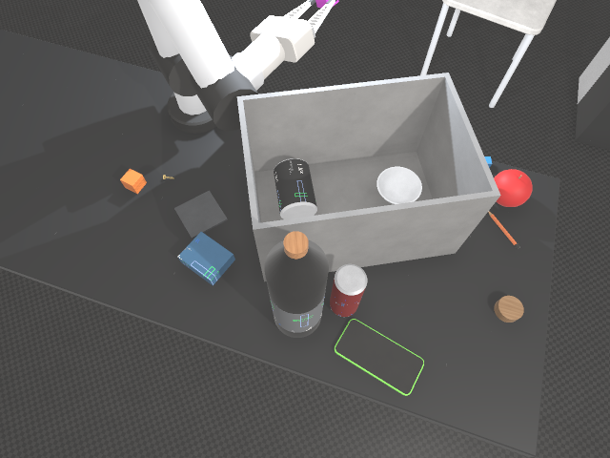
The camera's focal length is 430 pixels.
Estimate depth: the spot at pixel x=380, y=81. Report lengths in cm. Leave out the unit. 76.7
Need depth of the bowl located at x=398, y=185 from the camera. Report lengths in cm. Leave out the unit. 92.1
Give the depth of the bottle located at x=296, y=284 relative to the camera. Report lengths in cm. Leave out the unit. 56.0
